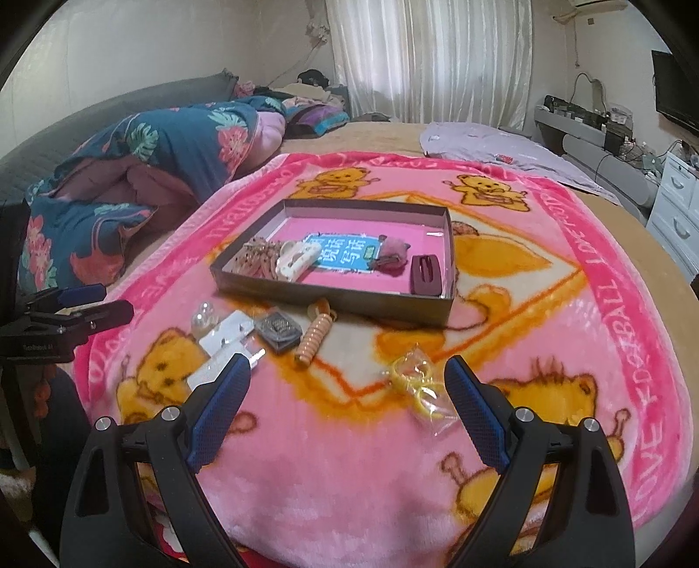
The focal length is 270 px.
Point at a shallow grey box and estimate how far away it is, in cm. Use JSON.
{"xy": [332, 297], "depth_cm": 28.2}
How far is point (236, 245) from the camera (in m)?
0.377
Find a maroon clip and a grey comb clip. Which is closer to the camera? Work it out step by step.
Maroon clip: pixel (425, 274), depth: about 30.3 cm
Grey comb clip: pixel (278, 332), depth: about 25.6 cm
Compare the depths: 25.6 < 30.3
Closer: grey comb clip
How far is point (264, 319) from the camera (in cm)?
27.2
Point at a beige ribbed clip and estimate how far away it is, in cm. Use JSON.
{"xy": [313, 337], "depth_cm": 25.3}
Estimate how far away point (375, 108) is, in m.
2.305
